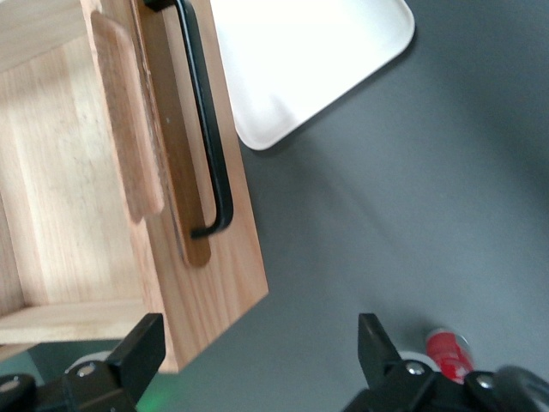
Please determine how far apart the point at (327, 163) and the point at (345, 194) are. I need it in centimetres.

4.9

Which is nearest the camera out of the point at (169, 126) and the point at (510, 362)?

point at (169, 126)

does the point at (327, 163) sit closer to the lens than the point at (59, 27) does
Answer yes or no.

no

